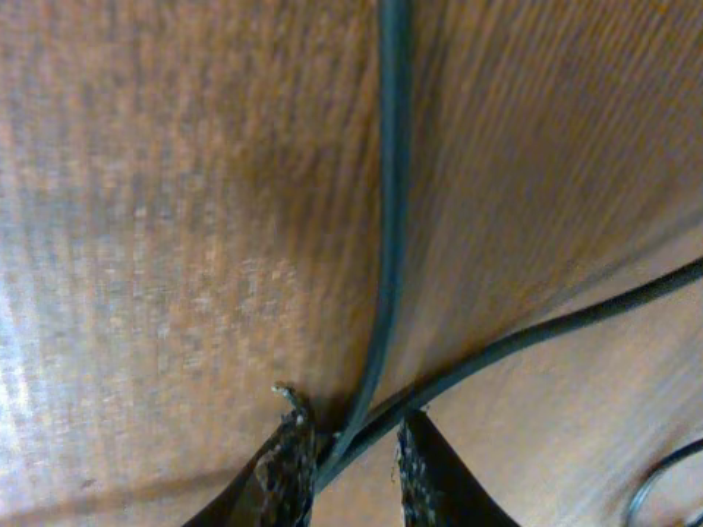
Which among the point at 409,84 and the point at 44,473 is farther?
the point at 44,473

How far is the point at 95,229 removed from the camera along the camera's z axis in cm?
6.4

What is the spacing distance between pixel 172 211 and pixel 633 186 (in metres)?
0.082

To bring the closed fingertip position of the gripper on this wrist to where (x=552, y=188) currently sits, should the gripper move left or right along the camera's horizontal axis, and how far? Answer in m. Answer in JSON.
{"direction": "right", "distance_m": 0.033}

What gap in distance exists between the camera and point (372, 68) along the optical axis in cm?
6.2

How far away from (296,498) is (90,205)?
0.151 feet

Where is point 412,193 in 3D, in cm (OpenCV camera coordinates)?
(1.0, -1.1, 7.5)

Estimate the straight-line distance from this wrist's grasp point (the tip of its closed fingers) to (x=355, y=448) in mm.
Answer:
9

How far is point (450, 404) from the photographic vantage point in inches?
4.36

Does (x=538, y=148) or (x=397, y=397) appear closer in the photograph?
(x=538, y=148)

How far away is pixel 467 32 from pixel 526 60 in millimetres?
11

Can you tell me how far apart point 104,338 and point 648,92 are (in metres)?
0.096

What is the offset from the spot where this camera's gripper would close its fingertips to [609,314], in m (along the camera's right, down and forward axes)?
(0.057, -0.022, 0.011)

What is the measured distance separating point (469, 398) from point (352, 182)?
0.067 metres

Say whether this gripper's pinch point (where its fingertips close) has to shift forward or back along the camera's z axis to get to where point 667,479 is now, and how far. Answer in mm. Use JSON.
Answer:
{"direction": "forward", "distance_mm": 92}

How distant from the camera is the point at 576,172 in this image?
83 mm

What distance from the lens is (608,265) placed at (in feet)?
0.327

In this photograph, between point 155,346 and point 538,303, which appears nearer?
point 155,346

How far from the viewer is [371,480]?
11.8 cm

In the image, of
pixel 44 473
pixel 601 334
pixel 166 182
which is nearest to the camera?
pixel 166 182

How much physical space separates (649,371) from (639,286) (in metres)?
0.040

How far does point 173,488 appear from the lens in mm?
97

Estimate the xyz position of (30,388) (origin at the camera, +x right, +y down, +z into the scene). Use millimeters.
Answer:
(-49, 19, 74)

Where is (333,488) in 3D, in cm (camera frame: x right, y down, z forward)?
(-0.4, 5.4, 11.4)

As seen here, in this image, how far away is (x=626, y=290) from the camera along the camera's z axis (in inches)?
4.21

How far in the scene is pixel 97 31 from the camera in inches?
2.04

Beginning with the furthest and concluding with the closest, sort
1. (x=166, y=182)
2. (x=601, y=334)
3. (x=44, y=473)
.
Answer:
(x=601, y=334) > (x=44, y=473) > (x=166, y=182)
